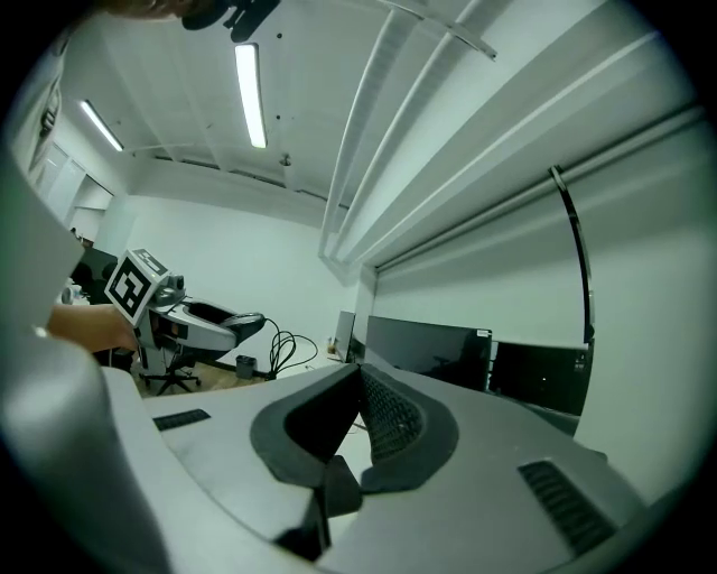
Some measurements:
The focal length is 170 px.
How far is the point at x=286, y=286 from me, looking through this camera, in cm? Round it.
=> 247 centimeters
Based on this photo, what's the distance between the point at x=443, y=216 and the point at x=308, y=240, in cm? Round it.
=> 230 centimeters
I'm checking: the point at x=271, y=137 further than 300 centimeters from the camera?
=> No
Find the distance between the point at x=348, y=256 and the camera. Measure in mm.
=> 2439 millimeters
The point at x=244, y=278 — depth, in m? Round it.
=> 2.26 meters
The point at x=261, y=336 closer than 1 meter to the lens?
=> No
